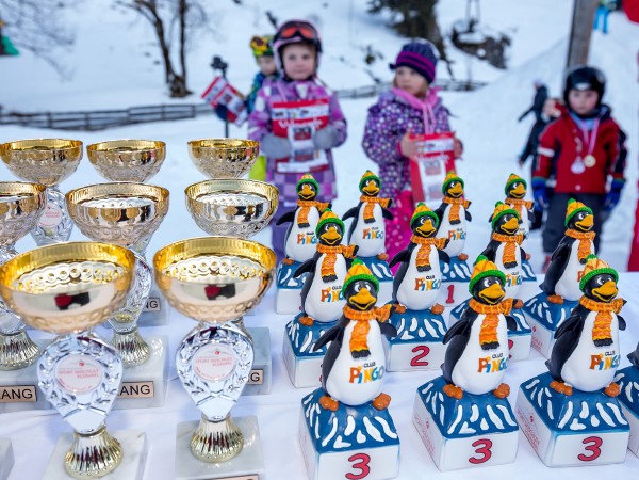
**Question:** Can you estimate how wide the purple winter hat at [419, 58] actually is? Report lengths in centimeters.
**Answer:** 17.3 centimeters

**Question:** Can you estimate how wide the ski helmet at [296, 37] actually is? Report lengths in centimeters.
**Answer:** 21.3 centimeters

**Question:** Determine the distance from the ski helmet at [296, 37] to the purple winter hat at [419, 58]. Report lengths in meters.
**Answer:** 0.559 meters

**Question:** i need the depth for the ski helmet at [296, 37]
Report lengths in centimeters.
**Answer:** 393.3 centimeters

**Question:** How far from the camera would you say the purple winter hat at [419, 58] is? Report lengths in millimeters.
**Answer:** 3997 millimeters

